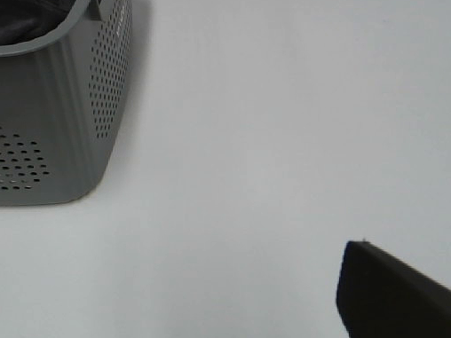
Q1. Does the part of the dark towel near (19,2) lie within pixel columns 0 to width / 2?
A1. yes

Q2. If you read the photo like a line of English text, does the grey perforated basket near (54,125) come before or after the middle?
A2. before

